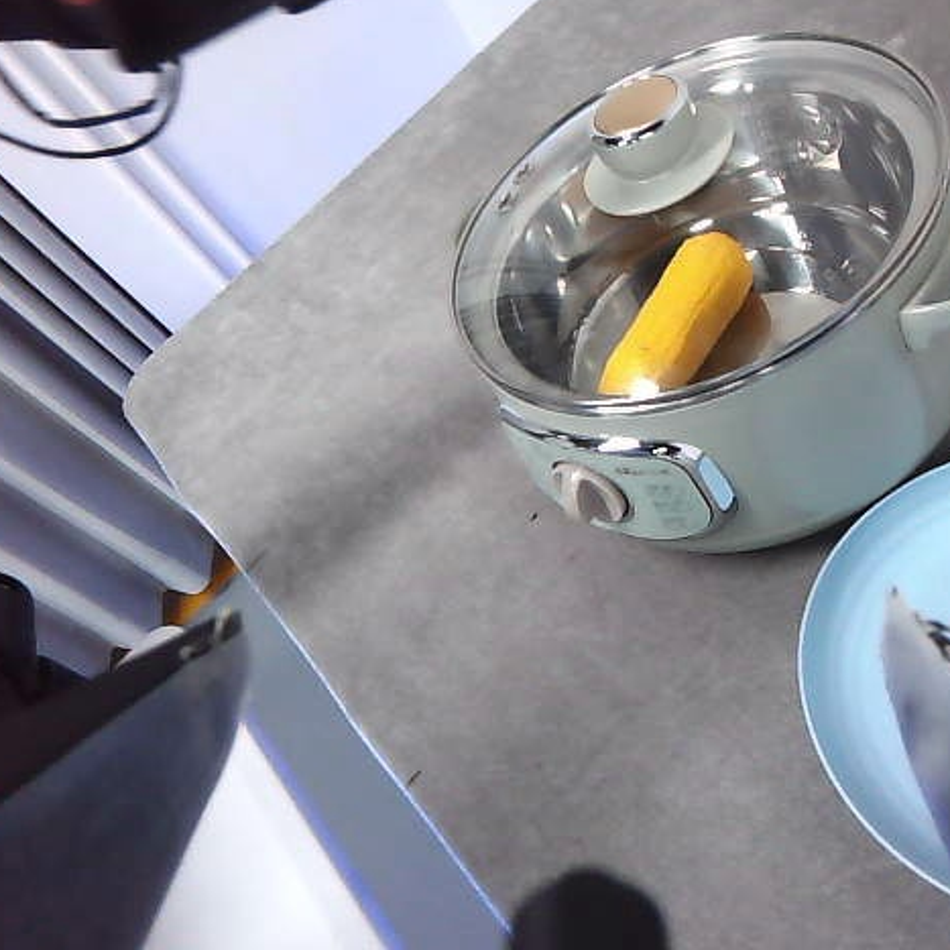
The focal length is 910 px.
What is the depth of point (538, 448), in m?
0.412
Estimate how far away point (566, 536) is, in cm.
51.8
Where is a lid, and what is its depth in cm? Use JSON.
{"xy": [794, 145], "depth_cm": 47.0}
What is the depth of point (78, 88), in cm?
123.2
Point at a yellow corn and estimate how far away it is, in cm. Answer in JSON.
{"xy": [700, 293], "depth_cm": 46.8}
